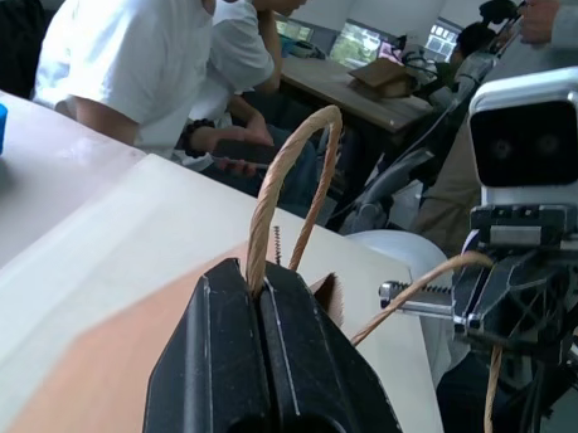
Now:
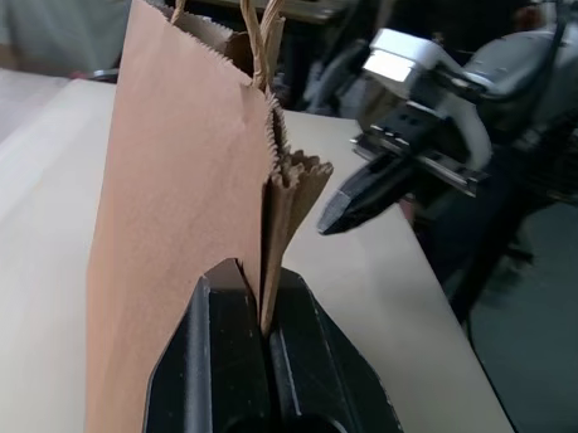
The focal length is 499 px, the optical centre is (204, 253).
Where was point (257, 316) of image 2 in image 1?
on the gripper
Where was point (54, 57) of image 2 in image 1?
[136, 119]
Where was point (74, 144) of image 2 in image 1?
[136, 232]
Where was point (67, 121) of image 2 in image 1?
[134, 202]
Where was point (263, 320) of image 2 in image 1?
on the gripper
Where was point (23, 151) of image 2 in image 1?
[87, 231]
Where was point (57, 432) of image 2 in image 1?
out of view
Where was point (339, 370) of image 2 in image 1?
on the gripper
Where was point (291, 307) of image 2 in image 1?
on the gripper
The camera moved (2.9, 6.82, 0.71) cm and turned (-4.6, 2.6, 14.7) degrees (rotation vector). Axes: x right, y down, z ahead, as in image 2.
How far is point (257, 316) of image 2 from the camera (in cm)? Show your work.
Match in image 1: it moves with the camera, so can't triangulate
Depth by eye ≈ 7.2 cm
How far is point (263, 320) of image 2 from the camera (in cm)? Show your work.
Match in image 1: it moves with the camera, so can't triangulate
Depth by eye ≈ 7.1 cm
